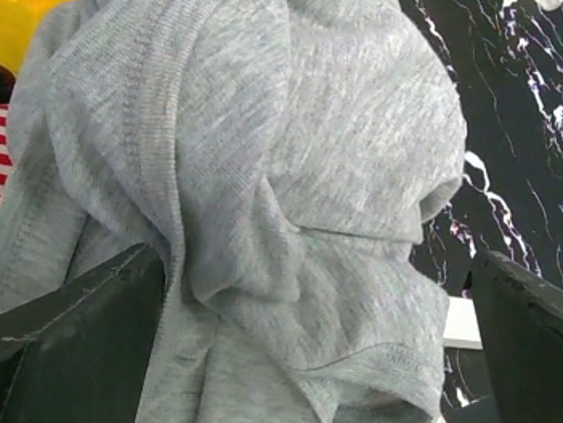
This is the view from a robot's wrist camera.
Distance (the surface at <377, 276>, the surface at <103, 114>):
8.9 centimetres
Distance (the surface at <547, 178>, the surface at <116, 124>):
47.1 centimetres
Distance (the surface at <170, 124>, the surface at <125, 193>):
2.4 centimetres
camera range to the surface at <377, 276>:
18.4 centimetres
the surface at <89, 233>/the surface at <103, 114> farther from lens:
the surface at <89, 233>
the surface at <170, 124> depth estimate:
14.7 centimetres
